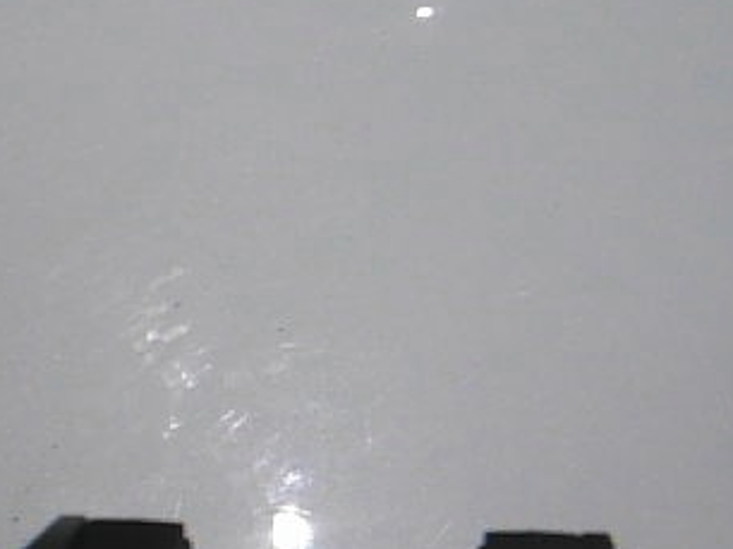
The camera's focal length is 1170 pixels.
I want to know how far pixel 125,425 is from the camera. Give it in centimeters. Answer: 40.0 centimeters
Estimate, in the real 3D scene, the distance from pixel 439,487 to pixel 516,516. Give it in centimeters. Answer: 2.6 centimeters
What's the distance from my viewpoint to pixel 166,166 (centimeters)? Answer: 48.6 centimeters
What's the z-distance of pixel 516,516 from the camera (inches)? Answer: 14.2 inches
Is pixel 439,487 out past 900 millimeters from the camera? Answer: No
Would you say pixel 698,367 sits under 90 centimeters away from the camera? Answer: Yes
